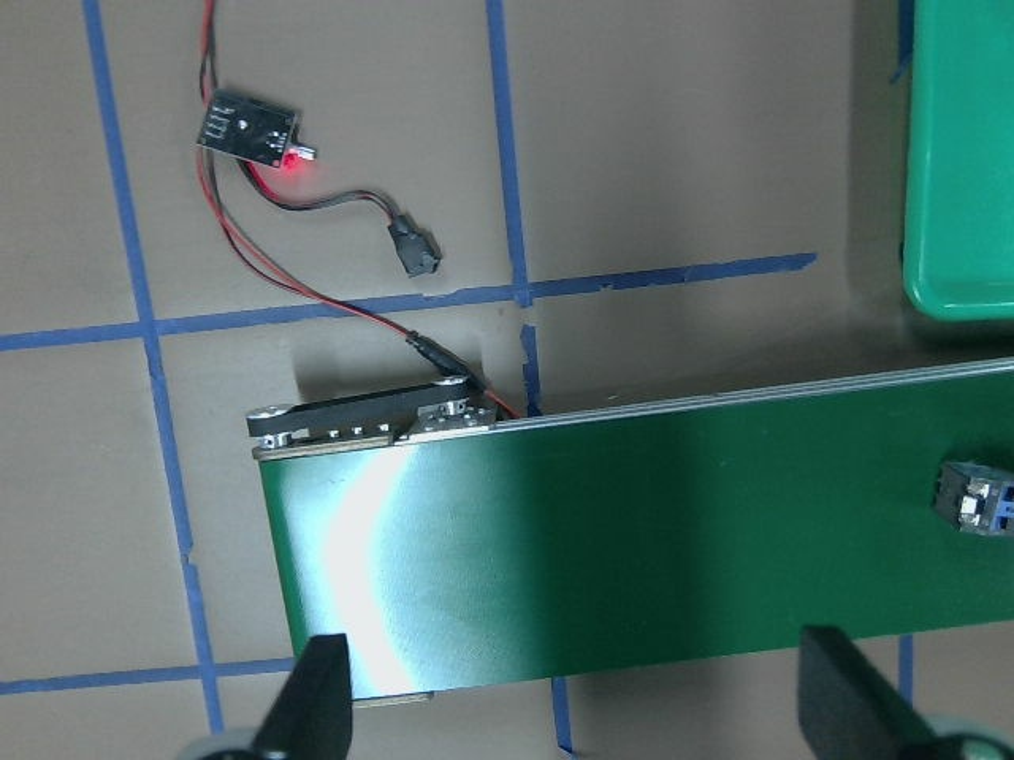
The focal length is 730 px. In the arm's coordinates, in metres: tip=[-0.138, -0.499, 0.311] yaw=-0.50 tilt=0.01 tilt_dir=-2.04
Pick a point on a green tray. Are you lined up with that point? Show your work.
Green tray: at (959, 214)
Going straight down, the gripper lands at: (537, 431)
Error right in the picture ≈ 0.266 m
Error up in the picture ≈ 0.118 m
Picture right, in the arm's axes = (cos(yaw), sin(yaw)) = (cos(-0.50), sin(-0.50)) = (0.878, -0.479)
Picture up, in the arm's axes = (-sin(yaw), cos(yaw)) = (0.479, 0.878)
Move = error right × picture right + error up × picture up = 0.266 × (0.878, -0.479) + 0.118 × (0.479, 0.878) = (0.290, -0.024) m
Target = tip + move = (-0.138, -0.499) + (0.290, -0.024) = (0.152, -0.523) m
Distance to move = √(0.290² + (-0.024)²) = 0.291 m
Lined up (within 0.02 m)? 0.291 ≥ 0.02, so no
